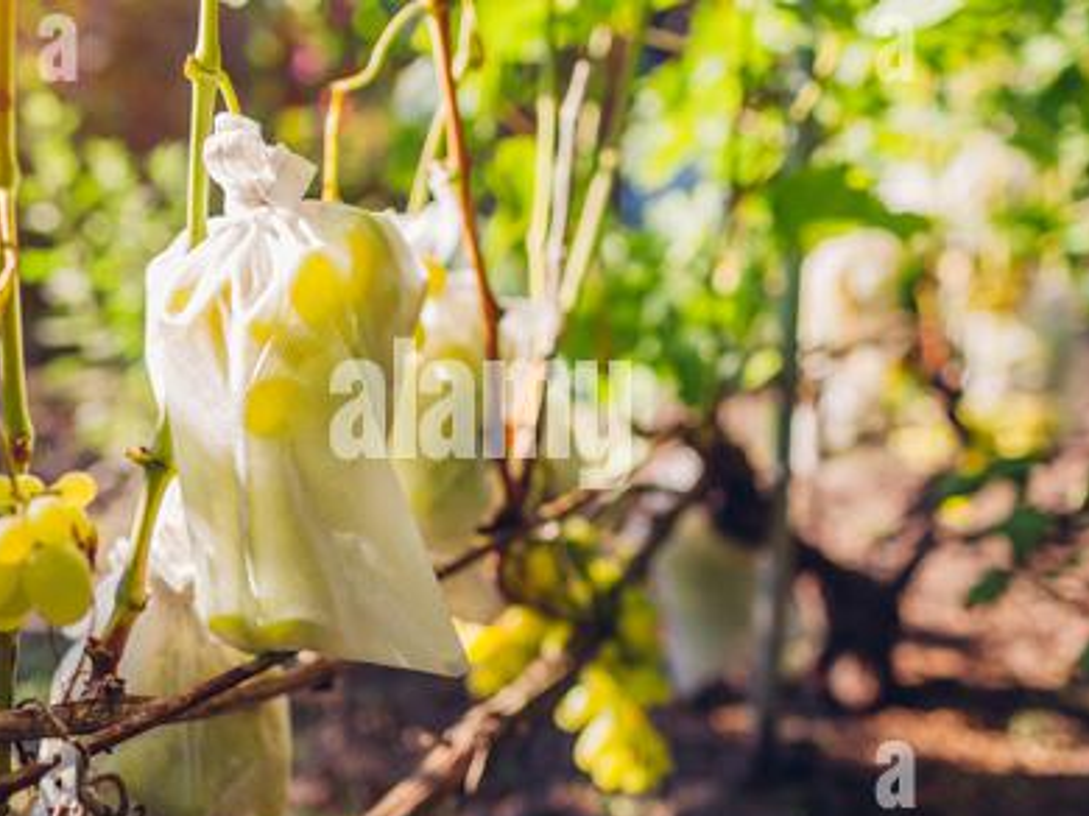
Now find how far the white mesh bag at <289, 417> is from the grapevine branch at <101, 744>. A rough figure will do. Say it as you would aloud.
seventeen centimetres

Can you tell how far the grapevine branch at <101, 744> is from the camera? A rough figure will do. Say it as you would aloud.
ninety-three centimetres

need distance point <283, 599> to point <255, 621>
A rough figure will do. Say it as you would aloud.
two centimetres

